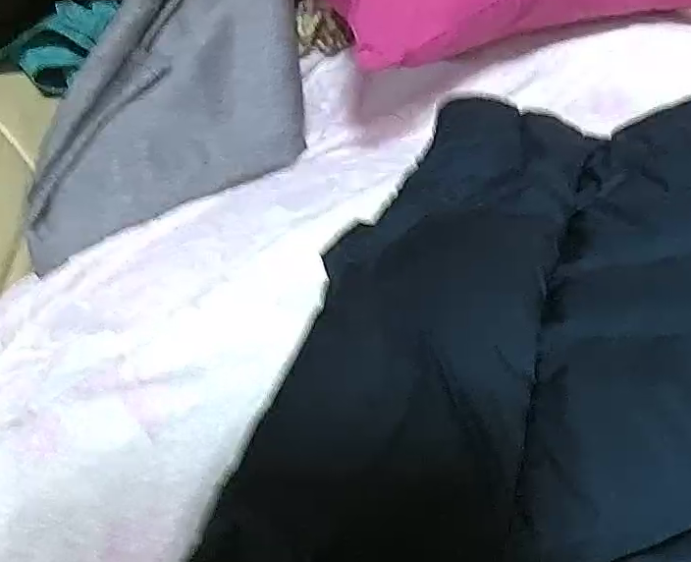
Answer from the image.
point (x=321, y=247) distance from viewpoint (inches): 13.9
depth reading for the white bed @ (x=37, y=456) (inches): 10.9
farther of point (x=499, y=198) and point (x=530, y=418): point (x=499, y=198)
